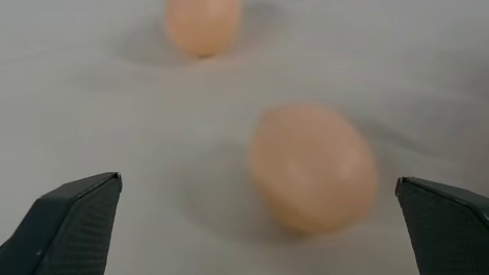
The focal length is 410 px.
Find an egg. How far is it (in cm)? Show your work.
Location: (311, 164)
Endpoints: (259, 193), (364, 140)
Apparent size = √((364 - 259)² + (193 - 140)²) = 118 px
Real size ≈ 3.9 cm
Distance from the camera = focal length · real size / apparent size = 410 · 3.9 / 118 = 13.6 cm
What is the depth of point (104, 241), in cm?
9.1
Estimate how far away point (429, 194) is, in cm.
9.0
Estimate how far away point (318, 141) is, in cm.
13.0
